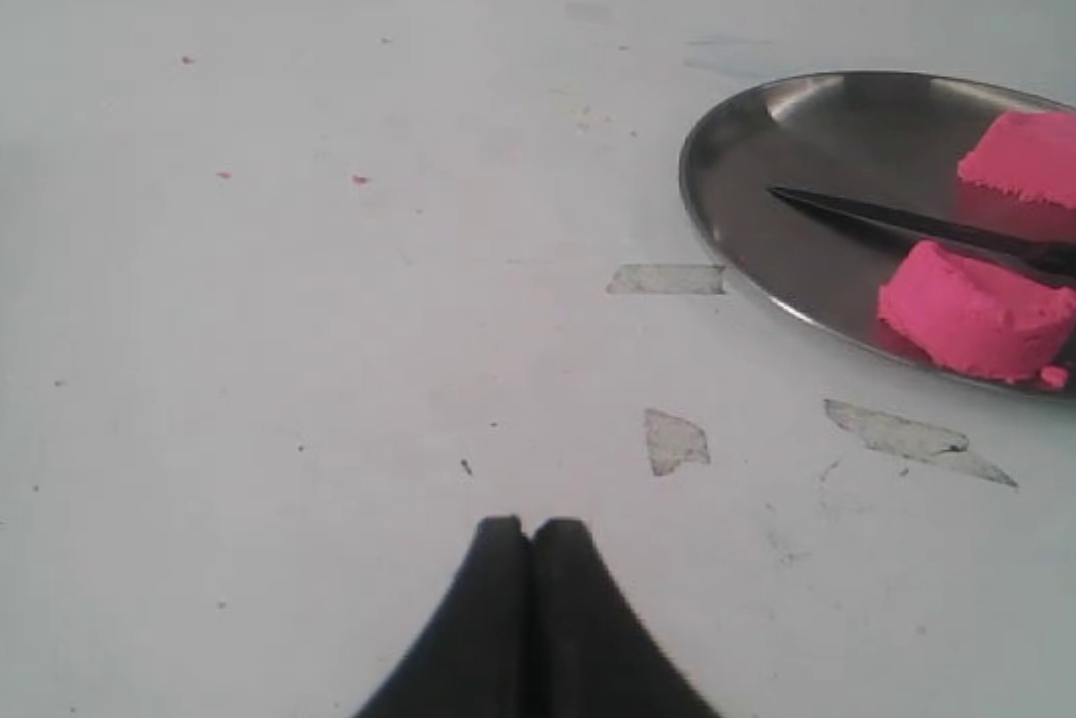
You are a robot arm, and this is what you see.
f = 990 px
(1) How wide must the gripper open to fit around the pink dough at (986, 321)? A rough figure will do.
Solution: About 4 centimeters.
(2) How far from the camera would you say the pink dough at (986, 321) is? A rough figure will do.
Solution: About 37 centimeters.
